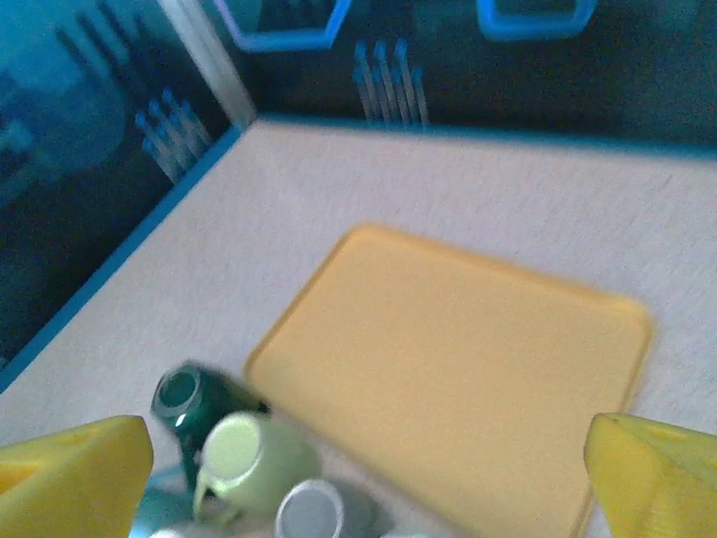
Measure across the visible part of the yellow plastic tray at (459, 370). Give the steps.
Actual span ≈ 26.9 cm
Opposite edges: (399, 487), (484, 258)
Apparent span = √((484 − 399)² + (487 − 258)²) = 244 px
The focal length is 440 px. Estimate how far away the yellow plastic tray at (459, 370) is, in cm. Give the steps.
Depth = focal length × actual span / apparent span = 440 × 26.9 / 244 = 48.5 cm
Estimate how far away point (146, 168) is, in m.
0.82
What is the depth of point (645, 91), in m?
0.53
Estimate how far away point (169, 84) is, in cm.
81.6
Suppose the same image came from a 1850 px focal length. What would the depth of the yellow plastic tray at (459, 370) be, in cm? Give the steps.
Depth = focal length × actual span / apparent span = 1850 × 26.9 / 244 = 204.0 cm
